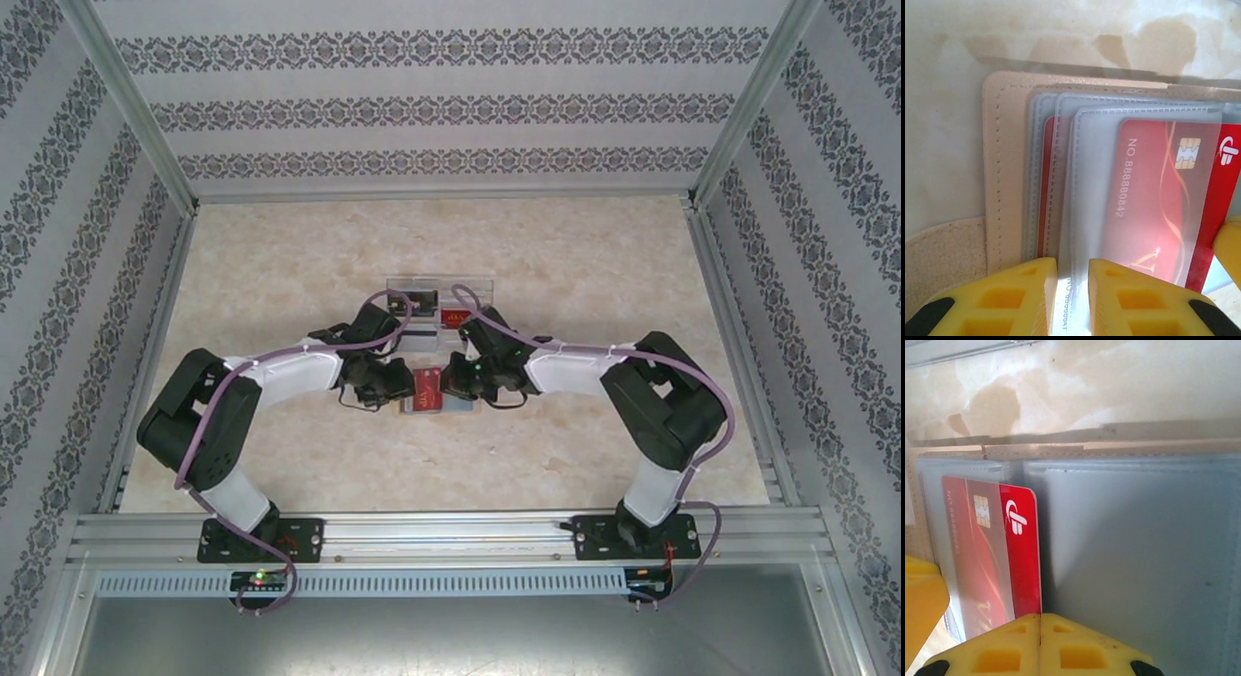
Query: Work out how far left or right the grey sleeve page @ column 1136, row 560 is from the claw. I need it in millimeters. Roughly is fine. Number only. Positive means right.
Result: +25
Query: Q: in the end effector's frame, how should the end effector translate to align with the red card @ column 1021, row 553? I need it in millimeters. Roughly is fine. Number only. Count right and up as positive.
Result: -7, +21
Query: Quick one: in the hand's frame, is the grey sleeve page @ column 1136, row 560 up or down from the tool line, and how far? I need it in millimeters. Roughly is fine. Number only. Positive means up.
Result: +28
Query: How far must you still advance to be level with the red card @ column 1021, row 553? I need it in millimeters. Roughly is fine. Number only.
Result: 12
